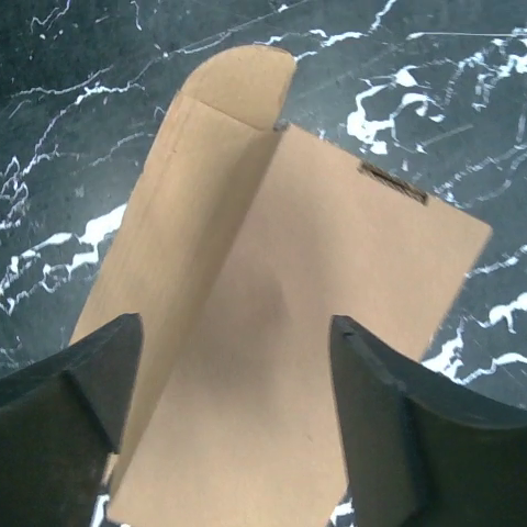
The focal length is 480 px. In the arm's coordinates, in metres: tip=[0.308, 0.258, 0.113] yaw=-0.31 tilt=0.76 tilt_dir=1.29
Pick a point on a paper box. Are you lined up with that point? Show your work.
Paper box: pixel (277, 238)
Spot straight below the gripper: (237, 303)
Offset right in the image: about 0.016 m
Offset up in the image: about 0.025 m
Image right, in the arm's axes = (cos(yaw), sin(yaw)) = (cos(-0.31), sin(-0.31)) = (0.952, -0.305)
Image up, in the arm's axes = (-sin(yaw), cos(yaw)) = (0.305, 0.952)
Move = offset right * image right + offset up * image up = 0.016 * (0.952, -0.305) + 0.025 * (0.305, 0.952) = (0.023, 0.019) m
Target = tip + move = (0.308, 0.258) + (0.023, 0.019) = (0.331, 0.277) m
Distance to move = sqrt(0.023^2 + 0.019^2) = 0.030 m
Lined up (within 0.02 m)? 0.030 >= 0.02, so no
